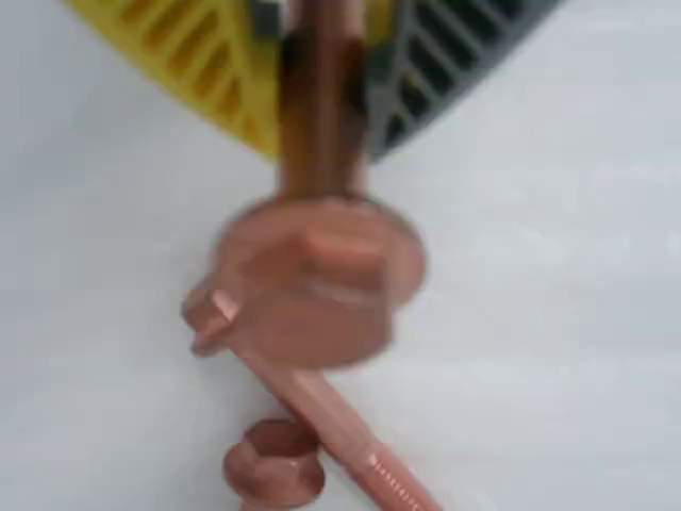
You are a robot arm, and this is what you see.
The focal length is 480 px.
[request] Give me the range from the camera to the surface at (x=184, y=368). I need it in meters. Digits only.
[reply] 0.196
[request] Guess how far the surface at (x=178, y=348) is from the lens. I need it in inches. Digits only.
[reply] 7.8
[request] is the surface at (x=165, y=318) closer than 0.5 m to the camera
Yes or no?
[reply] yes
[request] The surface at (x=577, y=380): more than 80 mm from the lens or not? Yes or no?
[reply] yes
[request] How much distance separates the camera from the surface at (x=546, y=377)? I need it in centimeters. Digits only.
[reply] 18.7
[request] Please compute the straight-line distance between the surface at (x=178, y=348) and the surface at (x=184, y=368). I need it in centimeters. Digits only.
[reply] 0.9
